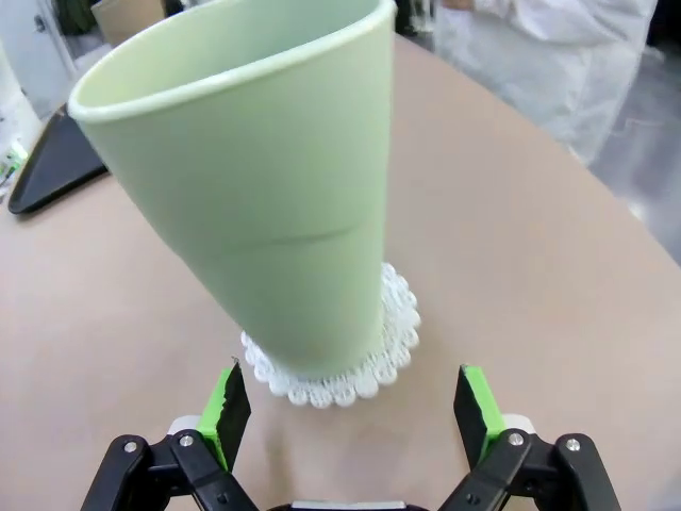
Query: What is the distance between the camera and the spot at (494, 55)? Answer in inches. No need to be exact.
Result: It's 20 in away.
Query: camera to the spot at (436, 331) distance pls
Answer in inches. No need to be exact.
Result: The spot at (436, 331) sits about 8 in away.
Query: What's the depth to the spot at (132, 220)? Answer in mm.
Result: Approximately 286 mm.
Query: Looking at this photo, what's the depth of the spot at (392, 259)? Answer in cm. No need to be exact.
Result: Close to 23 cm.
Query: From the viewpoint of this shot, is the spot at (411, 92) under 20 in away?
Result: Yep
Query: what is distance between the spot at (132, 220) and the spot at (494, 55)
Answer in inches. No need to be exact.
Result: 22 in
